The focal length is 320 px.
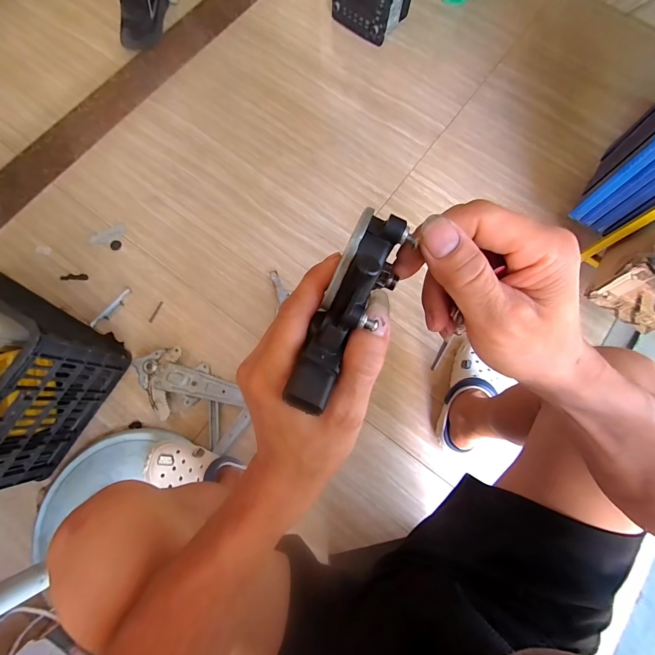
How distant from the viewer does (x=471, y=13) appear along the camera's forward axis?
977 mm

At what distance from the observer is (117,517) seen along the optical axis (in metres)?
0.264

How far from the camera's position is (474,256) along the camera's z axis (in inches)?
6.16

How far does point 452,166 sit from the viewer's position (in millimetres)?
867

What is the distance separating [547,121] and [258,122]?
0.790 m

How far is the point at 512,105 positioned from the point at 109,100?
1161mm

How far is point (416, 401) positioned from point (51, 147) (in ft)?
3.930

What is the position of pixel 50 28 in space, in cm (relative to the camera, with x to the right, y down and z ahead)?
(-84.3, -91.0, 97.8)

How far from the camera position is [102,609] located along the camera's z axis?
0.763 feet

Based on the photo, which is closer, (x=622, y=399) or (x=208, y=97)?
(x=622, y=399)

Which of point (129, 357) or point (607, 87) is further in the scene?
point (607, 87)

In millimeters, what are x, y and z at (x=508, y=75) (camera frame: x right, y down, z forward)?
(519, -724, 923)

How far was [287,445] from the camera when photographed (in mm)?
184

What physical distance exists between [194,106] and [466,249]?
107.7 cm

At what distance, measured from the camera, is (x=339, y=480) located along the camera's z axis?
27.41 inches

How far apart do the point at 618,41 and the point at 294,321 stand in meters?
1.304

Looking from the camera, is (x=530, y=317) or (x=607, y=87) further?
(x=607, y=87)

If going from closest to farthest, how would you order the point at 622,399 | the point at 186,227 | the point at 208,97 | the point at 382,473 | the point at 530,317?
1. the point at 530,317
2. the point at 622,399
3. the point at 382,473
4. the point at 186,227
5. the point at 208,97

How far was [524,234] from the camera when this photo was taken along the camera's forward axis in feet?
0.520

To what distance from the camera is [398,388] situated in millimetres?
749

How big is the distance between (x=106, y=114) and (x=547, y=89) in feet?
4.113

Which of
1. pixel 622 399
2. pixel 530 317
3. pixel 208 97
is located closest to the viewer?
pixel 530 317

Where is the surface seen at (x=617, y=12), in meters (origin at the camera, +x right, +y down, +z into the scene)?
(0.802, -0.870, 0.890)
